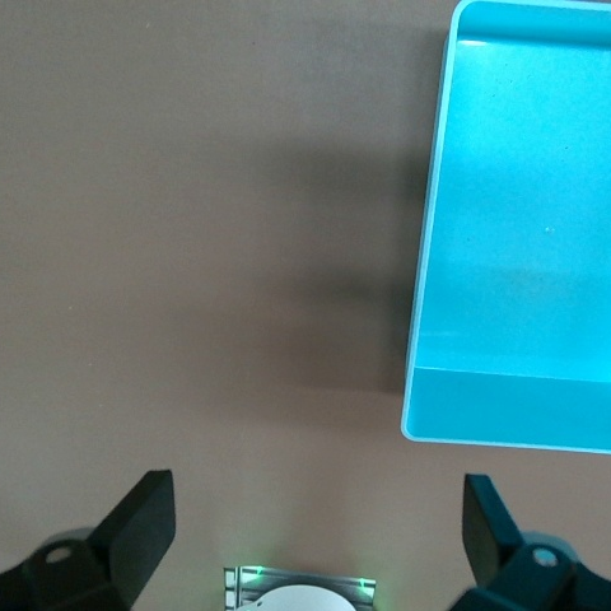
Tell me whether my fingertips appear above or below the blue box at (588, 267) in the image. In the image, the fingertips are below the blue box at (588, 267).
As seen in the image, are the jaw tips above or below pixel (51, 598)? In the image, the jaw tips are above pixel (51, 598).
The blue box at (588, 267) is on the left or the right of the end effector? I'm going with right.
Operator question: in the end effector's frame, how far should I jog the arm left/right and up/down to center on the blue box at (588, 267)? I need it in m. You'd move 0.229 m to the right and 0.062 m up.
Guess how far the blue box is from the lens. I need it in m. 0.452 m.
